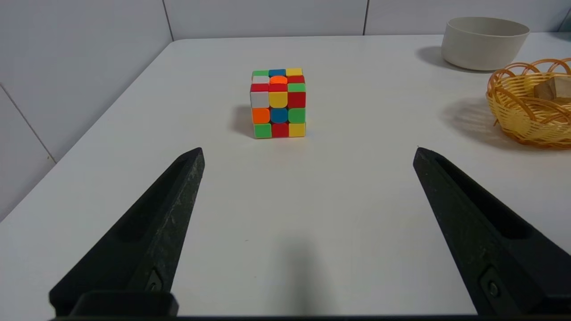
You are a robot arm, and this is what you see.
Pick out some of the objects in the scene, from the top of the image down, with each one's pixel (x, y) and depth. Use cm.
white bowl: [476, 43], 41.5 cm
brown wooden block: [555, 88], 30.4 cm
colorful rubik's cube: [278, 96], 28.4 cm
yellow wicker basket: [526, 119], 26.9 cm

